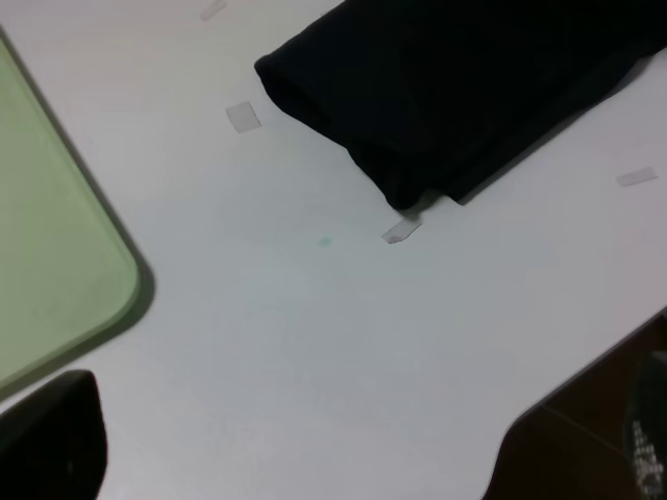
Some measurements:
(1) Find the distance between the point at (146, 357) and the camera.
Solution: 38.7 cm
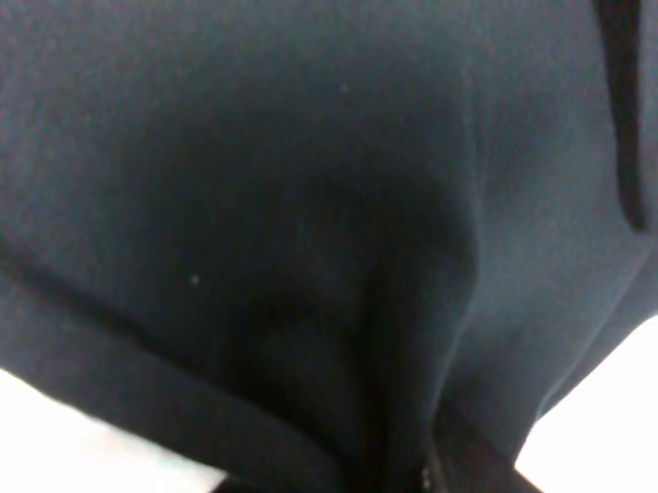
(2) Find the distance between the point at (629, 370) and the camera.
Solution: 23.0 cm
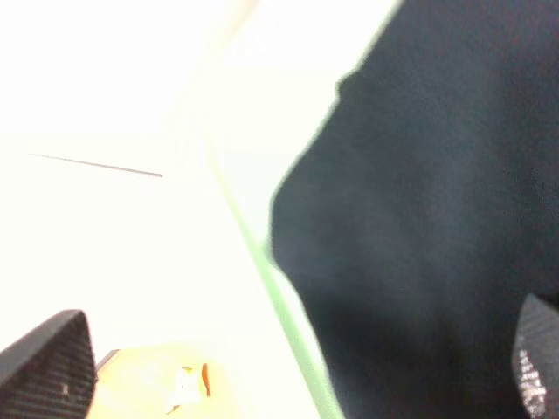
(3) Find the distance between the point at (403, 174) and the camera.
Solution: 20.5 cm
